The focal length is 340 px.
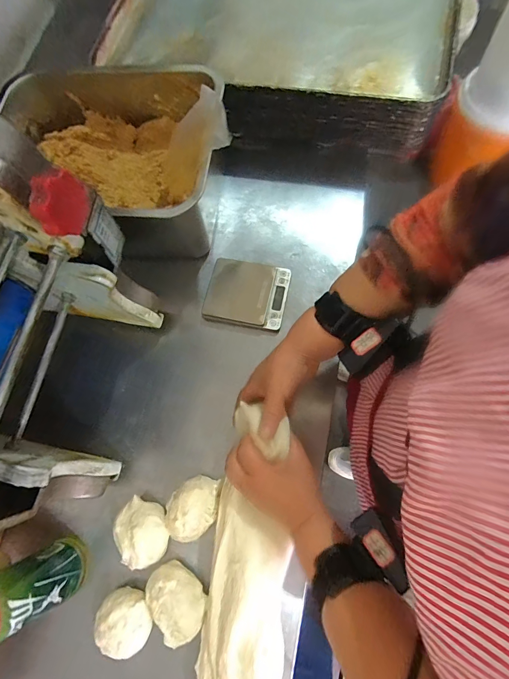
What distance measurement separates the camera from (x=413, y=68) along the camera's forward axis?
0.55 m

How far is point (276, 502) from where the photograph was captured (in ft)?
1.22

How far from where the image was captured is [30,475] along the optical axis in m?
0.32

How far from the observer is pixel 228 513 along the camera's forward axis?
0.42 meters

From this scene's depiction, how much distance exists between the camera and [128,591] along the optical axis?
16.76 inches

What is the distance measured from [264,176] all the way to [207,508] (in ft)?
1.80

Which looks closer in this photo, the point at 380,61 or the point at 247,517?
the point at 247,517

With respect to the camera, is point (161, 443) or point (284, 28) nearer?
point (161, 443)

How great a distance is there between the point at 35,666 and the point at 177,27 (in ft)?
3.38

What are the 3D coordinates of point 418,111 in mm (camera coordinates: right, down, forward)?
(250, -347, 511)

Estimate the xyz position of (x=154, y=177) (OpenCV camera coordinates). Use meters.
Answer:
(-0.165, -0.268, 0.554)

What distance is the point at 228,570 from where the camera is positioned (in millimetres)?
404

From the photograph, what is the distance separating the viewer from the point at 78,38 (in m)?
0.90

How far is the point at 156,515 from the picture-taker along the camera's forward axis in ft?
1.44

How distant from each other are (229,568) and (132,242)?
0.50 m

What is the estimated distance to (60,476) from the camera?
387 millimetres

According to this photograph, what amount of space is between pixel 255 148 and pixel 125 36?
1.020ft

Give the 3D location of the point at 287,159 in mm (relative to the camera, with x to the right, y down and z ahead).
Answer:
(64, -350, 651)

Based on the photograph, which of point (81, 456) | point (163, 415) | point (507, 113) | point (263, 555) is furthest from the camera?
point (507, 113)

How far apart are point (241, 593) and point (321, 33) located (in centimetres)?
87.7

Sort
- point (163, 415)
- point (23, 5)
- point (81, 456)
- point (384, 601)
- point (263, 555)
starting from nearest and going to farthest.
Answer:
point (384, 601) → point (263, 555) → point (81, 456) → point (163, 415) → point (23, 5)

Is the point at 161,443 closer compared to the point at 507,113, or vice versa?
the point at 161,443

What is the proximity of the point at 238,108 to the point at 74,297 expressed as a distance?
420 mm
